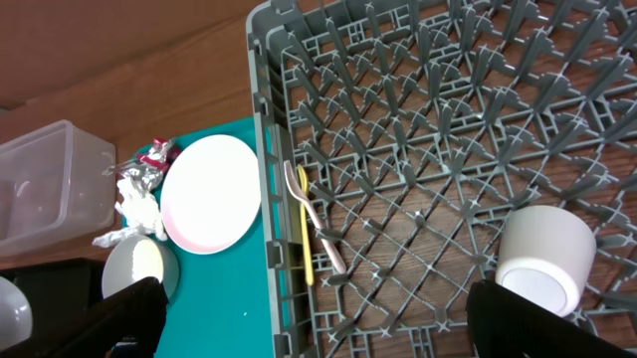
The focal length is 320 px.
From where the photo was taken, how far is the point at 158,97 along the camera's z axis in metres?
0.619

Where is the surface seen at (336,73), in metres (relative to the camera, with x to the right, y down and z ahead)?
(0.031, -0.152, 0.471)

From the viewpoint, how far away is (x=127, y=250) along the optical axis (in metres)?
0.514

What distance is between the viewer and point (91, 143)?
564 millimetres

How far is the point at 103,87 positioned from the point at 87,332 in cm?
77.8

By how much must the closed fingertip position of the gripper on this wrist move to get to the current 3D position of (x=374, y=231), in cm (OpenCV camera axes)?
(7.3, 3.1, 30.3)

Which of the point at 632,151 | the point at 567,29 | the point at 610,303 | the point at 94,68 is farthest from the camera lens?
the point at 94,68

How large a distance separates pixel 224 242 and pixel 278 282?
16.3cm

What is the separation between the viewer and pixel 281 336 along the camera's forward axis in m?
0.331

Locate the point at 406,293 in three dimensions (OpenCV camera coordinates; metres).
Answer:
(0.107, 0.138, 0.380)

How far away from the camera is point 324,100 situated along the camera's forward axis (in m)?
0.470

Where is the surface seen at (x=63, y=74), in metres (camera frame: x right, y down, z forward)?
(-0.556, -0.227, 0.704)

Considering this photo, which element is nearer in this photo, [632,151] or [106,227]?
[632,151]

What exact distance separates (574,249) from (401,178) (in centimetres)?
18.9

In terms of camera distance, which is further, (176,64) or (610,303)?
(176,64)

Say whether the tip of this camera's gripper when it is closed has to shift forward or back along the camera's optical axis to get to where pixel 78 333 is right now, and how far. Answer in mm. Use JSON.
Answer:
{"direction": "back", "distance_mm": 32}

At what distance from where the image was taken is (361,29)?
476 millimetres

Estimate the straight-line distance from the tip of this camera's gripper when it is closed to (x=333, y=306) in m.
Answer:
0.334

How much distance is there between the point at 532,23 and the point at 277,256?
424mm

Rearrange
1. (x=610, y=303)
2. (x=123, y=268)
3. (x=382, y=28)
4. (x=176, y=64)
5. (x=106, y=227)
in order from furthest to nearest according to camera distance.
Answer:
(x=176, y=64)
(x=106, y=227)
(x=123, y=268)
(x=382, y=28)
(x=610, y=303)

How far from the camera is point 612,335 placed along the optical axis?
0.312 metres

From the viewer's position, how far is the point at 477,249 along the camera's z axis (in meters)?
0.363

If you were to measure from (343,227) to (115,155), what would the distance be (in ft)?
1.567

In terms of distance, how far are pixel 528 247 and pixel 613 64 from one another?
0.764ft

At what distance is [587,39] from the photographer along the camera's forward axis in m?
0.355

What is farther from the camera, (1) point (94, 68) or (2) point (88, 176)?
(1) point (94, 68)

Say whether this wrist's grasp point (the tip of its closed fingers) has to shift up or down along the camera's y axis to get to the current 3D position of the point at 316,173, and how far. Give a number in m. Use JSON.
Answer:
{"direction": "up", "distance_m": 0.040}
